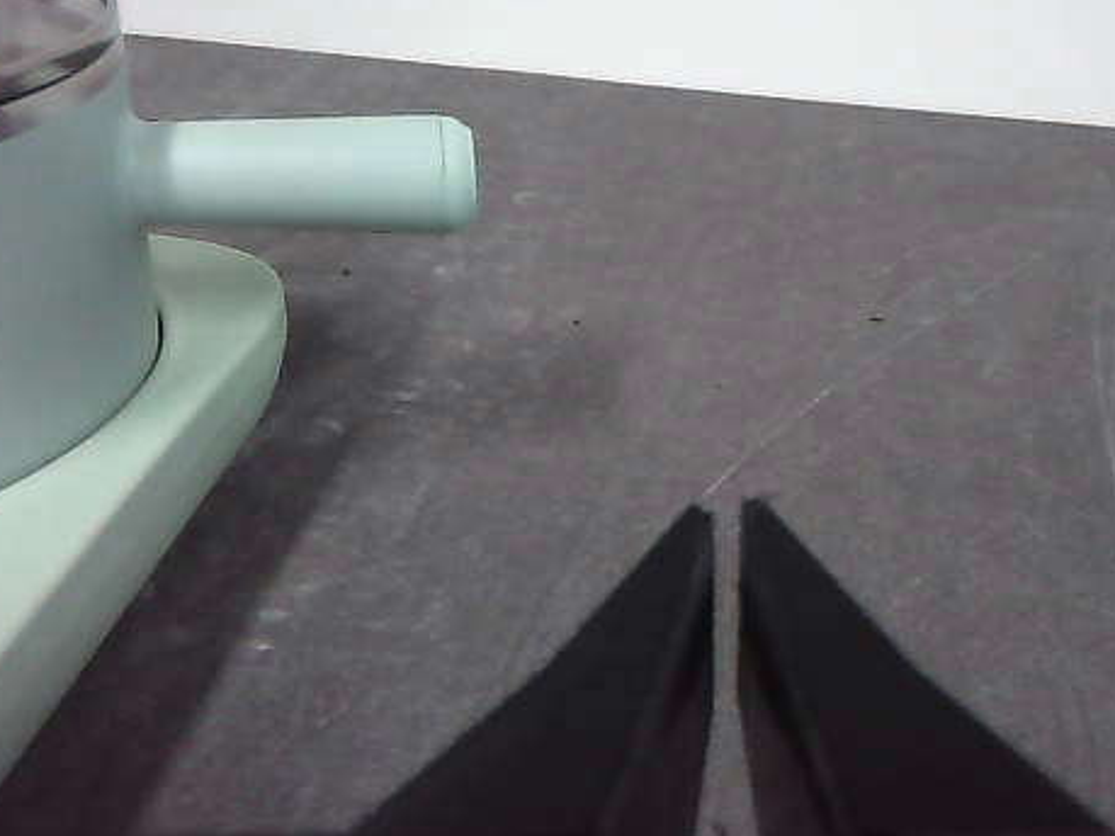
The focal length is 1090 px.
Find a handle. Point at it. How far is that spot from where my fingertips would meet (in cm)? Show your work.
Where the fingertips would meet: at (730, 540), depth ≈ 12.3 cm
Handle: at (326, 171), depth ≈ 28.1 cm
Forward = object depth − fingertip depth = 28.1 − 12.3 = 15.8 cm
Right of the fingertips ≈ -10.2 cm
Down from the fingertips ≈ -5.7 cm
Total distance = √(forward² + right² + down²) = √(15.8² + (-10.2)² + (-5.7)²) = 19.7 cm
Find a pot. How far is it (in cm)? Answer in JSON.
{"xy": [47, 190], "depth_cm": 24.0}
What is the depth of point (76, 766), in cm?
25.0
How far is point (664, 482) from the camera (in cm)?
36.1
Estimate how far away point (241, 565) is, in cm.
31.2
